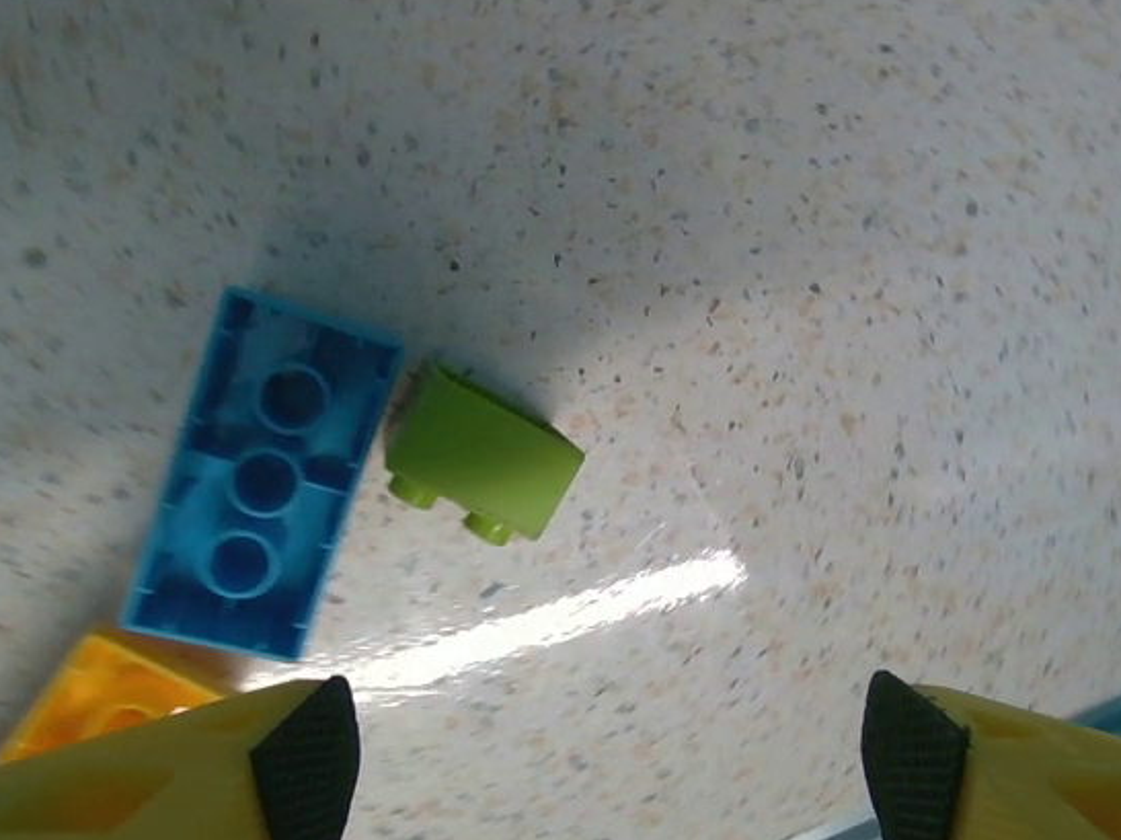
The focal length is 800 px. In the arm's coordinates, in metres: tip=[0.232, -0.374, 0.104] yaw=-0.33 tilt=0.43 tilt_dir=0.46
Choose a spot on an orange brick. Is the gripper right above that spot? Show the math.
Orange brick: at (91, 691)
Spot straight below the gripper: (513, 557)
Gap right in the image ≈ -0.077 m
Gap up in the image ≈ -0.021 m
Image right, in the arm's axes = (cos(yaw), sin(yaw)) = (cos(-0.33), sin(-0.33)) = (0.946, -0.324)
Image up, in the arm's axes = (-sin(yaw), cos(yaw)) = (0.324, 0.946)
Move = gap right × image right + gap up × image up = -0.077 × (0.946, -0.324) + (-0.021) × (0.324, 0.946) = (-0.080, 0.005) m
Goal = tip + move = (0.232, -0.374) + (-0.080, 0.005) = (0.152, -0.369) m
Distance to move = √((-0.080)² + 0.005²) = 0.080 m
Lined up (within 0.02 m)? 0.080 ≥ 0.02, so no
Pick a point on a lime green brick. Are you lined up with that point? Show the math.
Lime green brick: at (485, 452)
Spot straight below the gripper: (513, 557)
Gap right in the image ≈ -0.005 m
Gap up in the image ≈ 0.021 m
Image right, in the arm's axes = (cos(yaw), sin(yaw)) = (cos(-0.33), sin(-0.33)) = (0.946, -0.324)
Image up, in the arm's axes = (-sin(yaw), cos(yaw)) = (0.324, 0.946)
Move = gap right × image right + gap up × image up = -0.005 × (0.946, -0.324) + 0.021 × (0.324, 0.946) = (0.002, 0.021) m
Goal = tip + move = (0.232, -0.374) + (0.002, 0.021) = (0.234, -0.353) m
Distance to move = √(0.002² + 0.021²) = 0.021 m
Lined up (within 0.02 m)? 0.021 ≥ 0.02, so no
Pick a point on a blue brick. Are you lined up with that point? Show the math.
Blue brick: at (263, 473)
Spot straight below the gripper: (513, 557)
Gap right in the image ≈ -0.044 m
Gap up in the image ≈ 0.018 m
Image right, in the arm's axes = (cos(yaw), sin(yaw)) = (cos(-0.33), sin(-0.33)) = (0.946, -0.324)
Image up, in the arm's axes = (-sin(yaw), cos(yaw)) = (0.324, 0.946)
Move = gap right × image right + gap up × image up = -0.044 × (0.946, -0.324) + 0.018 × (0.324, 0.946) = (-0.036, 0.031) m
Goal = tip + move = (0.232, -0.374) + (-0.036, 0.031) = (0.196, -0.343) m
Distance to move = √((-0.036)² + 0.031²) = 0.048 m
Lined up (within 0.02 m)? 0.048 ≥ 0.02, so no
